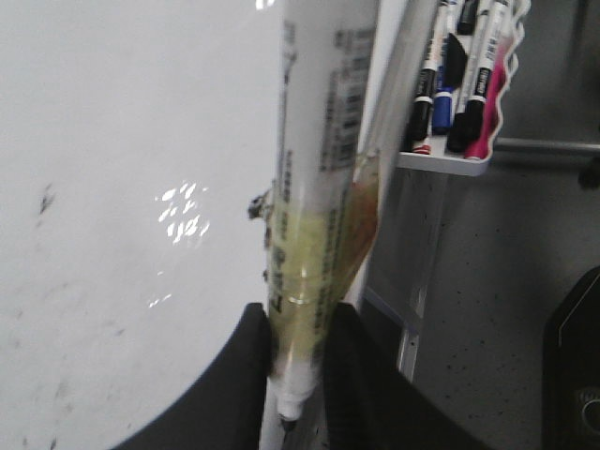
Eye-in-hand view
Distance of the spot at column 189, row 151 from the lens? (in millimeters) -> 191mm.
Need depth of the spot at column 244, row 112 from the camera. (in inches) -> 8.0in.
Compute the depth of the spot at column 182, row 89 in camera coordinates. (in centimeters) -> 19.5cm.
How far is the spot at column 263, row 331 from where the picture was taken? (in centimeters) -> 9.7cm.
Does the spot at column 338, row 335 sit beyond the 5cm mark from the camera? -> Yes.
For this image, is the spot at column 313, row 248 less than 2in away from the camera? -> No.
